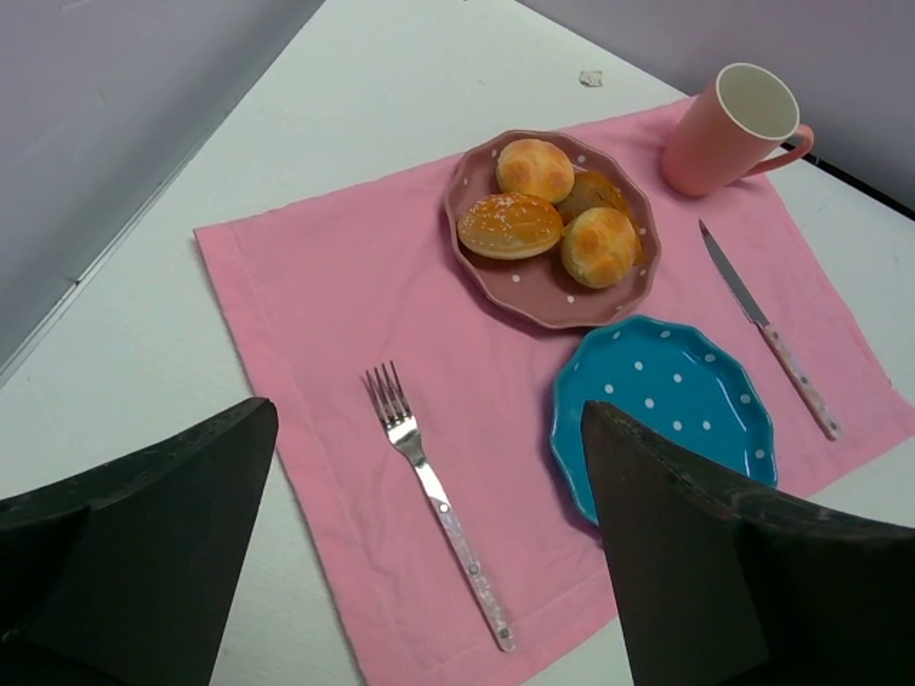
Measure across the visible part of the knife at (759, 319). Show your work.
Actual size ~ 22.5 cm
Opposite edges: (700, 229), (838, 438)
Apparent size = sqrt((838 - 700)**2 + (438 - 229)**2) = 250 px
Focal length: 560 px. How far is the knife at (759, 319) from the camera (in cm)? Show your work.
Distance from the camera = focal length * actual size / apparent size = 560 * 22.5 / 250 = 50.4 cm
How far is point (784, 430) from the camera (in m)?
0.485
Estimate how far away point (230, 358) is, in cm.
40.5
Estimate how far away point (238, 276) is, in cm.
42.3
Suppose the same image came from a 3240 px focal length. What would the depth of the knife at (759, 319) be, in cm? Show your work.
Distance from the camera = focal length * actual size / apparent size = 3240 * 22.5 / 250 = 291.6 cm
